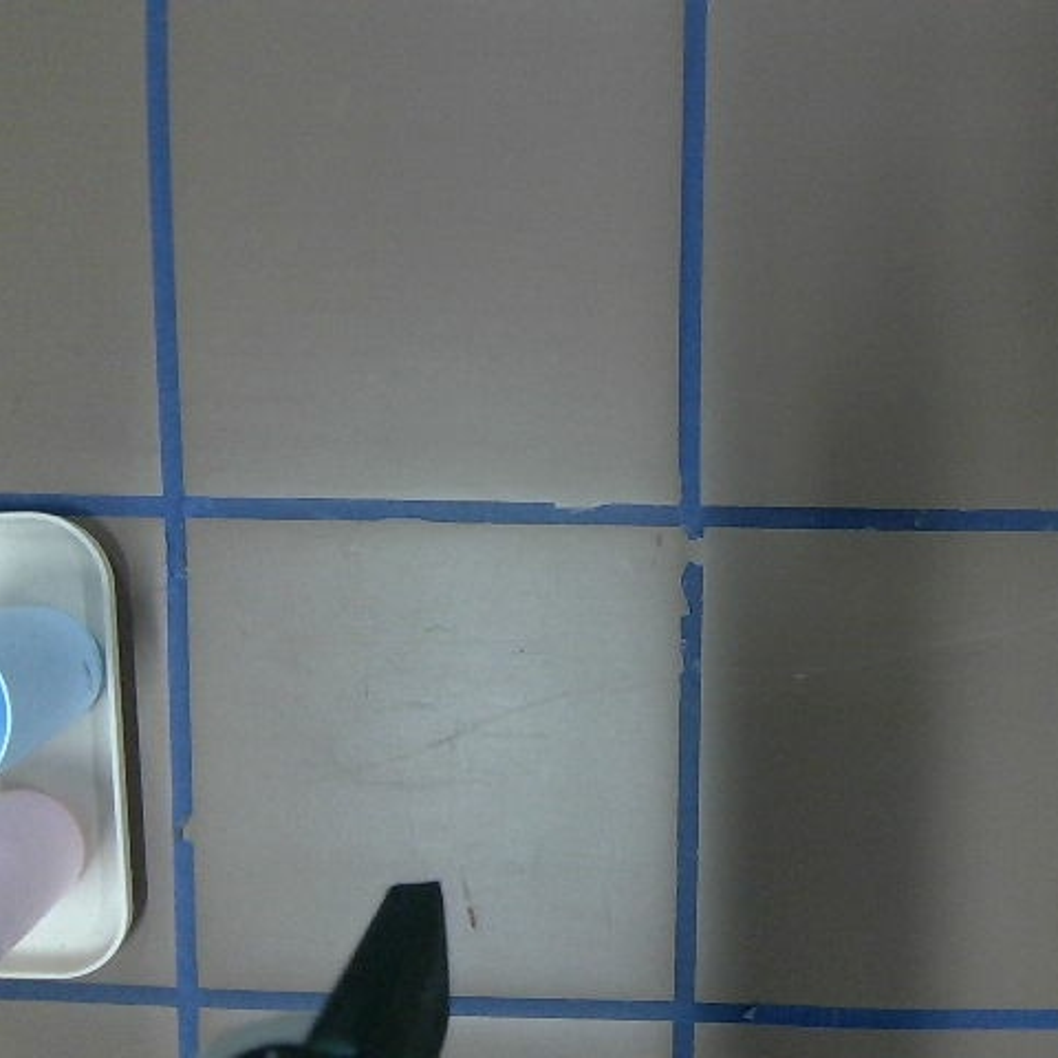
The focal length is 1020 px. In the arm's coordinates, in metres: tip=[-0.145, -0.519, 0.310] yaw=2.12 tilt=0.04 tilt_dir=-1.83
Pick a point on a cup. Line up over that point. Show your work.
Cup: at (34, 666)
Where the gripper would land: (719, 603)
Offset right in the picture ≈ -0.290 m
Offset up in the picture ≈ -0.017 m
Picture right, in the arm's axes = (cos(yaw), sin(yaw)) = (cos(2.12), sin(2.12)) = (-0.522, 0.853)
Picture up, in the arm's axes = (-sin(yaw), cos(yaw)) = (-0.853, -0.522)
Move = offset right × picture right + offset up × picture up = -0.290 × (-0.522, 0.853) + (-0.017) × (-0.853, -0.522) = (0.166, -0.238) m
Goal = tip + move = (-0.145, -0.519) + (0.166, -0.238) = (0.021, -0.757) m
Distance to move = √(0.166² + (-0.238)²) = 0.290 m
Lined up before moving (within 0.02 m)? 0.290 ≥ 0.02, so no
